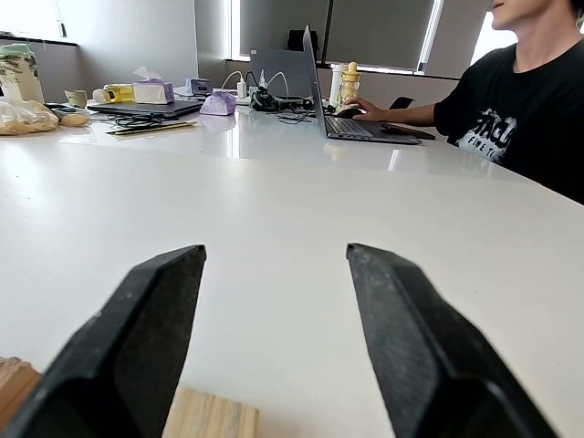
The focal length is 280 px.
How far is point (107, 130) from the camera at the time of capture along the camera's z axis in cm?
56.5

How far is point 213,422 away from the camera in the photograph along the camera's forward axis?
0.342 feet

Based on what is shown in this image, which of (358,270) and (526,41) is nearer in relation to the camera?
(358,270)

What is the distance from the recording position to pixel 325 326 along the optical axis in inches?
6.62

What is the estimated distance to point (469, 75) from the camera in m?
0.80

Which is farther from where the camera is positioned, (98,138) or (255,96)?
(255,96)

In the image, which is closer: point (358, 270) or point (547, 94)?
point (358, 270)

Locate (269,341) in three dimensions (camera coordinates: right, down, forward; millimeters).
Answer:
(-10, 60, 156)

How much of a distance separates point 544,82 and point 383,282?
82.3 cm

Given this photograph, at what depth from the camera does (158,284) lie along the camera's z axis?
6.8cm

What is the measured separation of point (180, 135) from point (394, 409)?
0.62 metres

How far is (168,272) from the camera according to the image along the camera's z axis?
0.240 ft

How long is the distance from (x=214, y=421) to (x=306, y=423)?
0.135 feet

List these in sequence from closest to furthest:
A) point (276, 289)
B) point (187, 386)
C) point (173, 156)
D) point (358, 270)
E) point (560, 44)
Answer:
point (358, 270) < point (187, 386) < point (276, 289) < point (173, 156) < point (560, 44)

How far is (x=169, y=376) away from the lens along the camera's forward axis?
0.236 feet

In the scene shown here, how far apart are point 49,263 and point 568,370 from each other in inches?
13.27

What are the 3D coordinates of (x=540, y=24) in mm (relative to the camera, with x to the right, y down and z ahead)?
(551, -457, 582)

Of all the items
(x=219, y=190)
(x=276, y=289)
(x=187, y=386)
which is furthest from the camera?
(x=219, y=190)

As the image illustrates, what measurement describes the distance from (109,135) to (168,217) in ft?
1.26

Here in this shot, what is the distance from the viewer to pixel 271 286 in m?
0.19

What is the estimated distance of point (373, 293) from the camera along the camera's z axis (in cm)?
7.9

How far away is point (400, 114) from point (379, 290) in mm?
1015

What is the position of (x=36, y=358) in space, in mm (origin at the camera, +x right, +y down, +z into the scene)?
(-125, 62, 137)
